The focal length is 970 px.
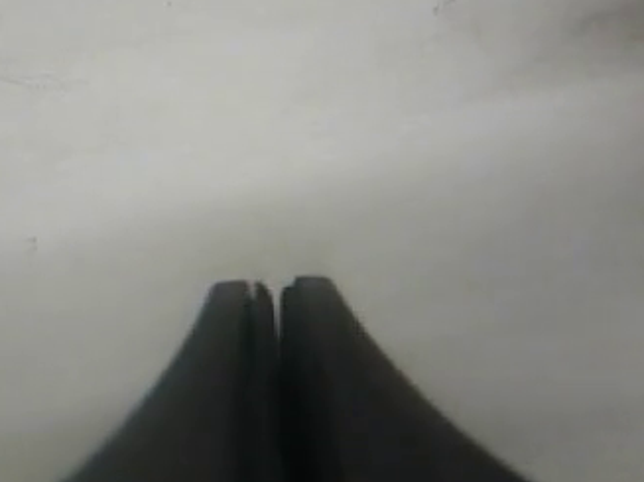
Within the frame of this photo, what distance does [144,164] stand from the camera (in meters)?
0.273

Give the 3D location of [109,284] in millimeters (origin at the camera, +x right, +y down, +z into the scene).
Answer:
(-60, 12, 274)

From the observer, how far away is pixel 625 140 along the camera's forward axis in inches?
10.96

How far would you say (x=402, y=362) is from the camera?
0.279m

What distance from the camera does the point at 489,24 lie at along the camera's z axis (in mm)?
275

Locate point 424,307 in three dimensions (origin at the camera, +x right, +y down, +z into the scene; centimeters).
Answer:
(2.9, 1.9, 27.9)

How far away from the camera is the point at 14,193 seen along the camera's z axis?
271mm

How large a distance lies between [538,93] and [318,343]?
0.641ft

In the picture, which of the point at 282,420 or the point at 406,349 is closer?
the point at 282,420

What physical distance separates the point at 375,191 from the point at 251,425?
19.3cm

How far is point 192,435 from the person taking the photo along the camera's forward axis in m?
0.082

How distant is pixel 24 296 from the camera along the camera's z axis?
0.896ft

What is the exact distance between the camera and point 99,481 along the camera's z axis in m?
0.074

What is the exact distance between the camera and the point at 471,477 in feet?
0.246

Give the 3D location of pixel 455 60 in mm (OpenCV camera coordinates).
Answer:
(38, -52, 275)

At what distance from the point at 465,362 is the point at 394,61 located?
0.087m

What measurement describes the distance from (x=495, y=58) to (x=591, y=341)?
84mm

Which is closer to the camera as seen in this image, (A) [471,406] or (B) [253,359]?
(B) [253,359]

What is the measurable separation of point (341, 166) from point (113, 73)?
7.0 cm

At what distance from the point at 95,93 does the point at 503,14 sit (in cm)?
11.9
